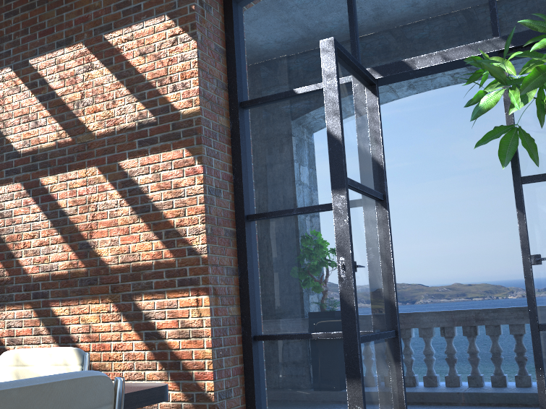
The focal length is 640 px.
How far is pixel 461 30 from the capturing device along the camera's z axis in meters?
4.03

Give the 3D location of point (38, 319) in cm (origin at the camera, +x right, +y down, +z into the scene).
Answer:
(-174, 85, 464)

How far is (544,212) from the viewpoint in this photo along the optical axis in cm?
369

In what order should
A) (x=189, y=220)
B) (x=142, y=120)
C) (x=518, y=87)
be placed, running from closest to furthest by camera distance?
(x=518, y=87) → (x=189, y=220) → (x=142, y=120)

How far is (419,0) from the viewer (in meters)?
4.17

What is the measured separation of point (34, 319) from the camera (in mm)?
4661

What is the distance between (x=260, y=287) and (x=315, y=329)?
19.1 inches

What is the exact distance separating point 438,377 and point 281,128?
13.2ft

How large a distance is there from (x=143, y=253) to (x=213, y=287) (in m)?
0.57

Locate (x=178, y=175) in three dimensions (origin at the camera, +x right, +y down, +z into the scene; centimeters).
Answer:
(-63, -19, 424)

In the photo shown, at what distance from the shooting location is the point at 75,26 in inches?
190

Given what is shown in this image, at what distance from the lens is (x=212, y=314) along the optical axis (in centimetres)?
403

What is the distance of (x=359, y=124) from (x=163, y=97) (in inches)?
55.2

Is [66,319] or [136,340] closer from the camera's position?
[136,340]

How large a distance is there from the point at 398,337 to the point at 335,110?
144 cm

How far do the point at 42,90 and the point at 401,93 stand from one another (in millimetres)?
4546

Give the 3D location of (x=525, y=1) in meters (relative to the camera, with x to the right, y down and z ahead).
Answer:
(1.47, -1.18, 3.88)

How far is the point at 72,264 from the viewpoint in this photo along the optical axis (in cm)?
456

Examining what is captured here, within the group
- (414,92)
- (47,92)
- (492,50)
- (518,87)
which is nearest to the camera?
(518,87)

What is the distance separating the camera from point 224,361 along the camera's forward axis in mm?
4084

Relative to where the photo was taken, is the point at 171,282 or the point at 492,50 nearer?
the point at 492,50

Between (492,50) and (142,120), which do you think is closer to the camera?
(492,50)

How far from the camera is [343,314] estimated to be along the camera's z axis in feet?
10.7
